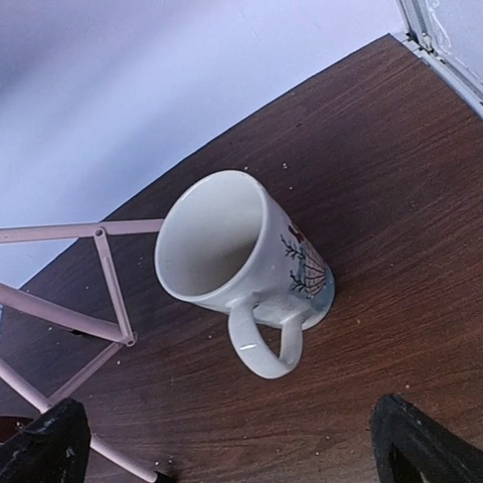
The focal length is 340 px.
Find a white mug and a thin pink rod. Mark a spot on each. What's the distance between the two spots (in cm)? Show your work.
White mug: at (232, 256), depth ≈ 27.4 cm
Thin pink rod: at (53, 231), depth ≈ 28.6 cm
Gap across the image ≈ 16.4 cm
Depth gap = 28.6 − 27.4 = 1.2 cm
Total distance = √(gap across the image² + depth gap²) = √(16.4² + 1.2²) = 16.4 cm
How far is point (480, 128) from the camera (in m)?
0.256
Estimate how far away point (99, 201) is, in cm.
59.6
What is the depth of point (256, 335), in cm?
18.2
